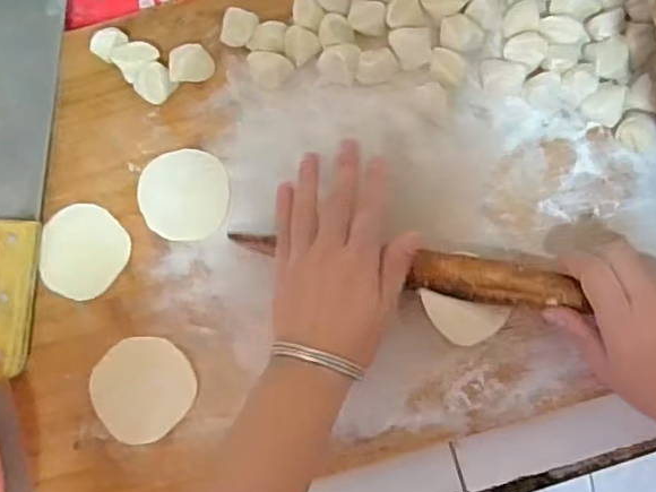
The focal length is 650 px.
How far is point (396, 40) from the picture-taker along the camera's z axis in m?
0.467

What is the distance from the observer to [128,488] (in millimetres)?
491

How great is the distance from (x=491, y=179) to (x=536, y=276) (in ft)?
0.266

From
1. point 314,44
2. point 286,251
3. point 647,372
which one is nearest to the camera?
point 647,372

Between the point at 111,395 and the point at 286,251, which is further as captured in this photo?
the point at 111,395

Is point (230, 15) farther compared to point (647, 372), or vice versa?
point (230, 15)

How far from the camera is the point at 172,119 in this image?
490 mm

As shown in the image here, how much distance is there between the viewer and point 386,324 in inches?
16.07

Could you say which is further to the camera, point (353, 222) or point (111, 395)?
point (111, 395)

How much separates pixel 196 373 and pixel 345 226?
0.162 meters

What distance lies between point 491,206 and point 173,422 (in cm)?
27.6

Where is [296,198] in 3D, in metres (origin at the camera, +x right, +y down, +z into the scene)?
(-0.020, -0.032, 0.437)

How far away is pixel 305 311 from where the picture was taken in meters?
0.405

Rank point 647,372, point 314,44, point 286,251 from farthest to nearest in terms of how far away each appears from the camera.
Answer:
point 314,44 → point 286,251 → point 647,372

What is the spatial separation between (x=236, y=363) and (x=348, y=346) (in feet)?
0.381

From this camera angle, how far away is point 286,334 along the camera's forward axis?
0.410 meters

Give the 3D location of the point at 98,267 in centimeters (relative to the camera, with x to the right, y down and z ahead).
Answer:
(-16.4, 1.5, 48.9)

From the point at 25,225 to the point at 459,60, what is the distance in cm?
33.2

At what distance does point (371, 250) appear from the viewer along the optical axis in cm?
40.9

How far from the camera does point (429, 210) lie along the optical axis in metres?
0.466

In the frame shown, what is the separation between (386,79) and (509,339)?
209mm

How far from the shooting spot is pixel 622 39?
0.440 meters

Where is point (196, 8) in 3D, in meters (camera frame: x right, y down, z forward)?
(-0.098, -0.179, 0.496)
